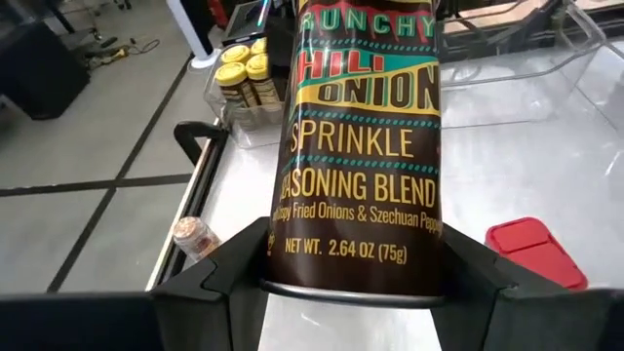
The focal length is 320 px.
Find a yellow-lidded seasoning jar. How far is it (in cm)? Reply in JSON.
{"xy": [237, 54], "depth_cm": 51.0}
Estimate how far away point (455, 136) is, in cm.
44.4
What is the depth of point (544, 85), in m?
0.466
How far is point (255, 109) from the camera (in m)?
0.508
